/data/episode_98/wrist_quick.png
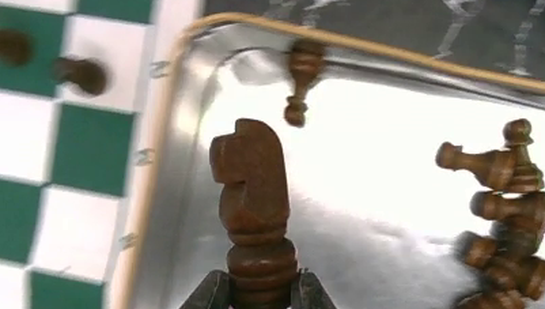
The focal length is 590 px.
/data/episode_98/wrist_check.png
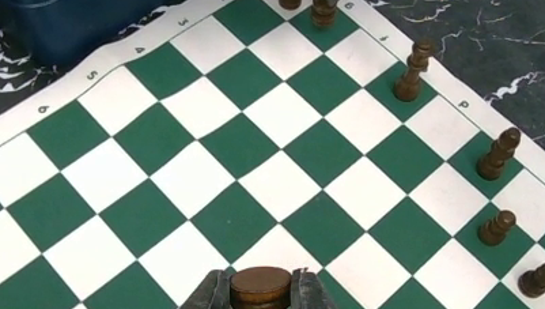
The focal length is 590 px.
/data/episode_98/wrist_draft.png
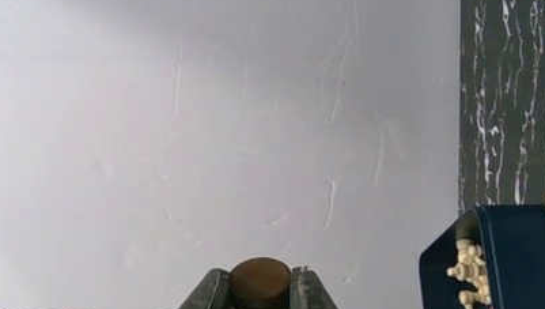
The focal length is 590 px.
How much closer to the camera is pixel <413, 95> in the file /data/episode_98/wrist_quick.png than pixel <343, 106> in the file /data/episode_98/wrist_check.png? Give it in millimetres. 155 millimeters
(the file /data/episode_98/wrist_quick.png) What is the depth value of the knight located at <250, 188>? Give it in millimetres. about 130 millimeters
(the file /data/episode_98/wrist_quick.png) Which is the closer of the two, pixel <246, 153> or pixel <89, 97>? pixel <246, 153>
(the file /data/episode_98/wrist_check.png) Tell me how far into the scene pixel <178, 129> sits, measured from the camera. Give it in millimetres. about 371 millimeters
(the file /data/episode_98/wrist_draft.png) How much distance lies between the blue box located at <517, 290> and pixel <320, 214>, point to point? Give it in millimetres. about 307 millimeters
